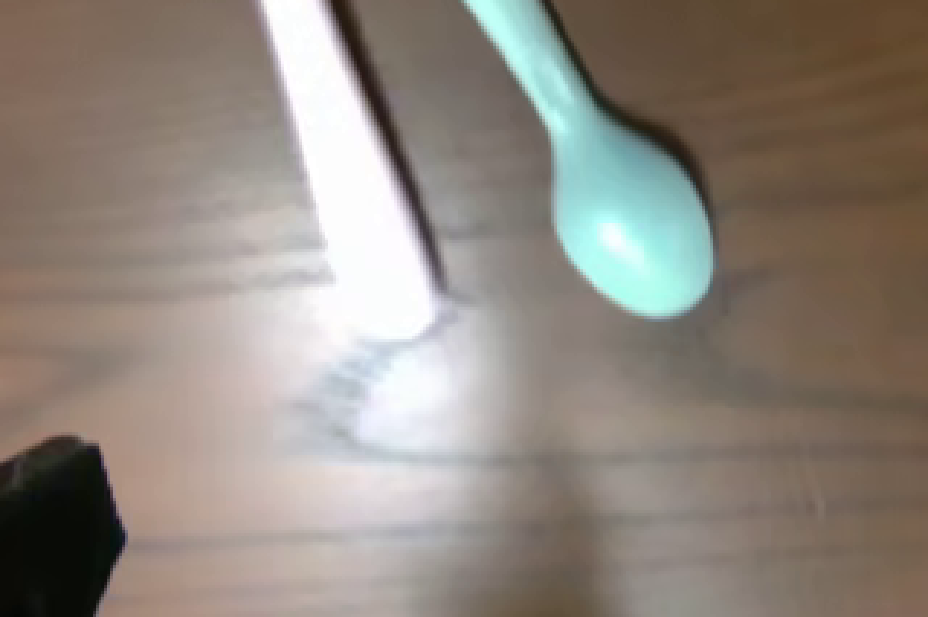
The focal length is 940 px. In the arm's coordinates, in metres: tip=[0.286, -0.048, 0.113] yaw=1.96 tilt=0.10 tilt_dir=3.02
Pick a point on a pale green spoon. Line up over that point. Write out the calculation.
Pale green spoon: pixel (624, 198)
Going straight down, the gripper lands at: (518, 146)
Gap right in the picture: about 0.025 m
Gap up in the picture: about -0.010 m
Picture right, in the arm's axes = (cos(yaw), sin(yaw)) = (cos(1.96), sin(1.96)) = (-0.379, 0.925)
Picture up, in the arm's axes = (-sin(yaw), cos(yaw)) = (-0.925, -0.379)
Move = gap right * picture right + gap up * picture up = 0.025 * (-0.379, 0.925) + (-0.010) * (-0.925, -0.379) = (0.000, 0.027) m
Target = tip + move = (0.286, -0.048) + (0.000, 0.027) = (0.286, -0.021) m
Distance to move = sqrt(0.000^2 + 0.027^2) = 0.027 m
Lined up already (within 0.02 m)? 0.027 >= 0.02, so no
